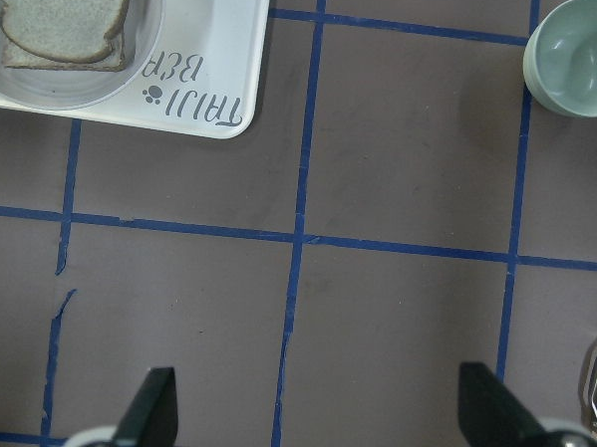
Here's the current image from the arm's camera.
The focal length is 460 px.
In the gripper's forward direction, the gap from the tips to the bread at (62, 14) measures twenty-eight centimetres.
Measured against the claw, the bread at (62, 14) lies left.
